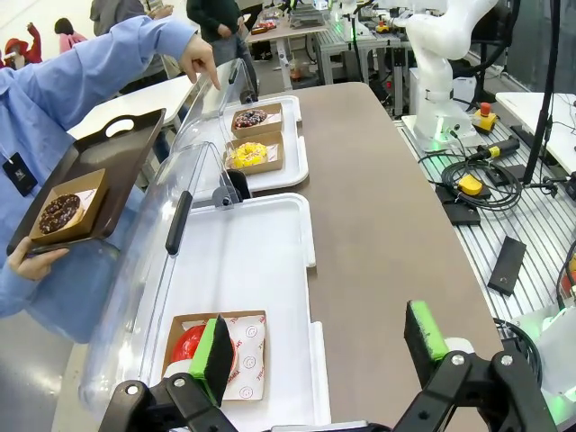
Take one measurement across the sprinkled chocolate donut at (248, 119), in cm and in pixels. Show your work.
Real size ~ 8.7 cm
Edges: (235, 122), (265, 114)
Apparent size = sqrt((265 - 235)**2 + (122 - 114)**2) = 31 px
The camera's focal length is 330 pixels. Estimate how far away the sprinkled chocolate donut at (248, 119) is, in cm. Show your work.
Depth = focal length * real size / apparent size = 330 * 8.7 / 31 = 92.6 cm
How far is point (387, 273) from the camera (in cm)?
48.8
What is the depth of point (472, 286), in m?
0.438
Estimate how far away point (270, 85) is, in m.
3.138
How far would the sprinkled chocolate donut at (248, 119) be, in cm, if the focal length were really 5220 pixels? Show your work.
Depth = focal length * real size / apparent size = 5220 * 8.7 / 31 = 1465.0 cm
